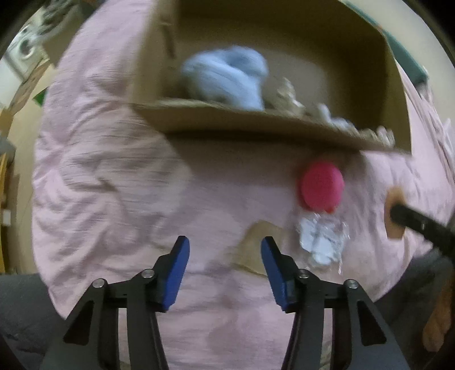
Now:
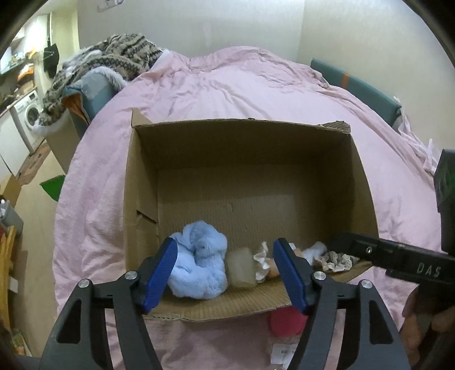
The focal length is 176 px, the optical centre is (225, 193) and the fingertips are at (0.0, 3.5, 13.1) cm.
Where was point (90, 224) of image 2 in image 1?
[88, 78]
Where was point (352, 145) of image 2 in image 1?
[386, 46]
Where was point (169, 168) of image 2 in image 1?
[196, 17]
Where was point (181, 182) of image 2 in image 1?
[208, 29]
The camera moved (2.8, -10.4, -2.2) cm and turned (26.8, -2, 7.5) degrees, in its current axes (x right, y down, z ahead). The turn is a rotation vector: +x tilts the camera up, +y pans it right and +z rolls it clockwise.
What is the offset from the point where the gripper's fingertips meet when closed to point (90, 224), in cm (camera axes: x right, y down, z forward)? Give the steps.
Same point in image 1: (88, 78)
Lens distortion: too large to triangulate
Depth ≈ 23.1 cm
Right of the camera ≈ -23.1 cm
Down from the camera ≈ 5.2 cm
From the fingertips = (right, down, depth) − fingertips = (-23.1, 5.2, 23.1) − (0.0, 3.5, 13.1) = (-23.1, 1.7, 10.0) cm
If I closed now, would that point be between the fingertips? no
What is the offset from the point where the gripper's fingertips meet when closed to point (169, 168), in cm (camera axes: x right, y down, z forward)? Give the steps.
Same point in image 1: (196, 17)
Lens distortion: too large to triangulate
Depth ≈ 25.3 cm
Right of the camera ≈ -8.4 cm
Down from the camera ≈ -3.7 cm
From the fingertips = (right, down, depth) − fingertips = (-8.4, -3.7, 25.3) − (0.0, 3.5, 13.1) = (-8.4, -7.2, 12.2) cm
If I closed now, would that point be between the fingertips? no
